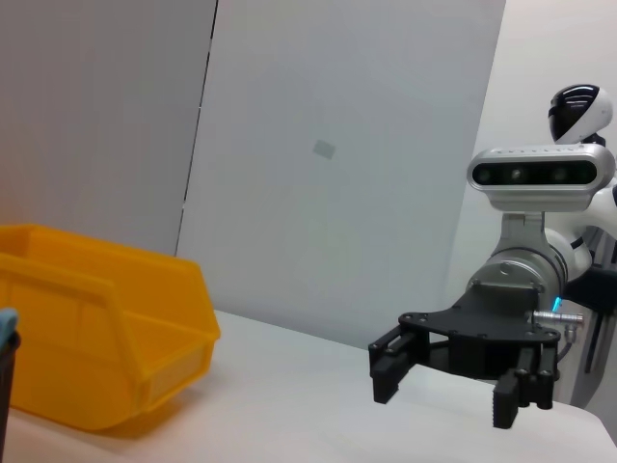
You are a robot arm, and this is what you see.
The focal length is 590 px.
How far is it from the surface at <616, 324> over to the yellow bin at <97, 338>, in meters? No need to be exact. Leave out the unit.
1.76

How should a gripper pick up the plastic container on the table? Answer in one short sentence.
Grip it firmly by one of its side walls or its rim and keep it level while lifting.

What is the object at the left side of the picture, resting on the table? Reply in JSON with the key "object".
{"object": "plastic storage bin"}

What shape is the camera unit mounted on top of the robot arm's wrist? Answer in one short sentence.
It is a wide, flat bar with rounded ends.

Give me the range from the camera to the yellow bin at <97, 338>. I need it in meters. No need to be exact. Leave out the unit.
0.42

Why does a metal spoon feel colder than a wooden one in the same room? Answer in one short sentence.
Metal conducts heat away from your hand faster than wood does.

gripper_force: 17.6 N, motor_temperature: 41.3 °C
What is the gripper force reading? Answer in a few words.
17.6 N

